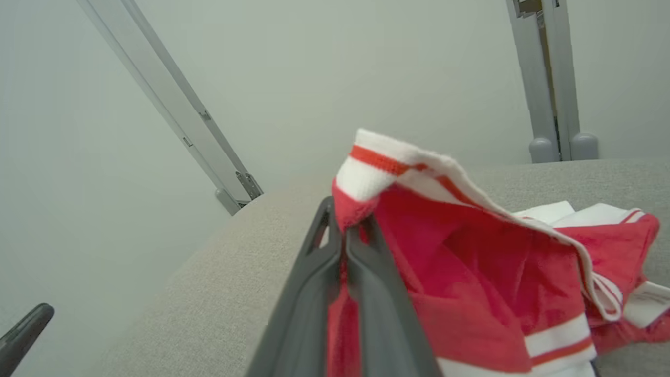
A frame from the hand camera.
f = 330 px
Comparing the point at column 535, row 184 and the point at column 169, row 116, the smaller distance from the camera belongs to the point at column 535, row 184.
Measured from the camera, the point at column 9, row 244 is 78cm away.
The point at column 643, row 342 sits 20cm from the camera.
